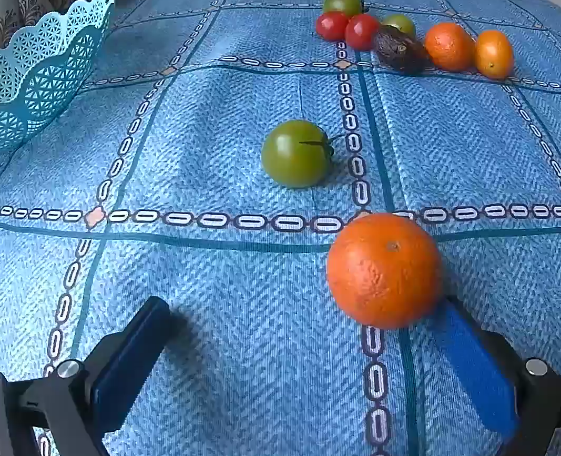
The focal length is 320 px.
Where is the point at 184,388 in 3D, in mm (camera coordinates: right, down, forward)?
(-34, 56, 100)

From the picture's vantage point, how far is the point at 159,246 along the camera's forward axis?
12.9cm

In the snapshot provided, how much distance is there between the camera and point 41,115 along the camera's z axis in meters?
0.166

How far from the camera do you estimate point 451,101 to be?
17.1cm

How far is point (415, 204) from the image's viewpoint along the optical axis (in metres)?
0.132

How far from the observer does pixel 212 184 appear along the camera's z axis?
0.484ft

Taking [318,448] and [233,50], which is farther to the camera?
[233,50]

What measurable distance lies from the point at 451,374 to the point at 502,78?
20.8 cm

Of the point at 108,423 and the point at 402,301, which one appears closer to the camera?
the point at 108,423

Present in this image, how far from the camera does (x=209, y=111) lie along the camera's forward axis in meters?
0.173

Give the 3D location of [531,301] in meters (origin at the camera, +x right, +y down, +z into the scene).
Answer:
(0.103, 0.032, 0.102)

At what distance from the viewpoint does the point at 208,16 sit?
26.2 centimetres

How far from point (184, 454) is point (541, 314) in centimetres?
14.6

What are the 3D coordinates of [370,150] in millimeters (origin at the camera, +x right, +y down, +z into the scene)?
(44, -38, 153)

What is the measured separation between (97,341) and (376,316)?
0.104 metres

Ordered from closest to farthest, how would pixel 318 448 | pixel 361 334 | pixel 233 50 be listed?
1. pixel 318 448
2. pixel 361 334
3. pixel 233 50

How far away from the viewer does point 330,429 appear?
90 mm

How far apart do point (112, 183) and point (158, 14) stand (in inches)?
9.89

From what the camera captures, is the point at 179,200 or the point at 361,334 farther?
the point at 179,200

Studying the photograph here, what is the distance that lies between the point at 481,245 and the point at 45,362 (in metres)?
0.192

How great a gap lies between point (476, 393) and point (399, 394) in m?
0.029

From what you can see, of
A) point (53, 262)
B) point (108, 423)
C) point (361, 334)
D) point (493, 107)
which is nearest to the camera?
point (108, 423)

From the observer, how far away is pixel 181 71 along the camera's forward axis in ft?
0.661
